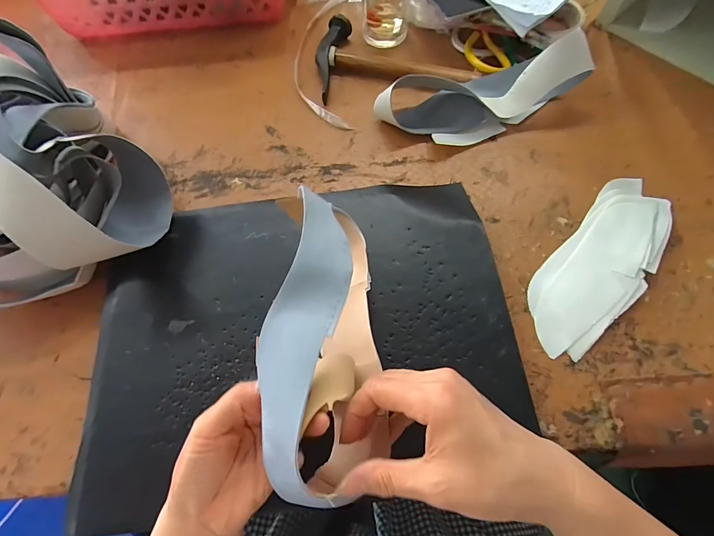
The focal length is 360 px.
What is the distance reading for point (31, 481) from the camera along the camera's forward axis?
333 mm

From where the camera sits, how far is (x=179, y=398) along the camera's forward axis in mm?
339

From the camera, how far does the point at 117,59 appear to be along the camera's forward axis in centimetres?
55.9

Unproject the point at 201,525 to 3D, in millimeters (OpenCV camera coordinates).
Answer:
(-108, 179, 250)

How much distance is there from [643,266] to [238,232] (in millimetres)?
435

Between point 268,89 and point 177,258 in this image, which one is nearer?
point 177,258

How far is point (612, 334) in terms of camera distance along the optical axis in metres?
0.366

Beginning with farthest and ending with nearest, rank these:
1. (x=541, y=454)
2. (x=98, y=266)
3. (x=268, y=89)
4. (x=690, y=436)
1. (x=268, y=89)
2. (x=98, y=266)
3. (x=690, y=436)
4. (x=541, y=454)

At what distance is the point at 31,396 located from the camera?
36.4cm

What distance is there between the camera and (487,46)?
1.718ft

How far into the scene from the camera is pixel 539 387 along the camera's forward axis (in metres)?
0.351

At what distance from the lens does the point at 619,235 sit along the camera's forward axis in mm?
389

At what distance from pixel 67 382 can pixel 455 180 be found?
1.589 feet

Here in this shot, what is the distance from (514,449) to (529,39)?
54.3 cm

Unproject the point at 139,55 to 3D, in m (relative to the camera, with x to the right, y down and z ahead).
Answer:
(-0.341, -0.333, 0.563)

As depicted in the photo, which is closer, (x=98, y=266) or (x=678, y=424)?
(x=678, y=424)

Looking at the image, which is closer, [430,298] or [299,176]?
[430,298]

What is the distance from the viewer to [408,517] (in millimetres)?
385

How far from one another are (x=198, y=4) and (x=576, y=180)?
58.9cm

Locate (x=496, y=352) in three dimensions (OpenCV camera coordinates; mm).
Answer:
(134, 82, 346)

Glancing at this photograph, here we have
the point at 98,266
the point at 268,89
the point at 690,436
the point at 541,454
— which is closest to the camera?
the point at 541,454

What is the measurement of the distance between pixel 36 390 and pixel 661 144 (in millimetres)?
779

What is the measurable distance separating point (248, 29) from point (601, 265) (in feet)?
1.984
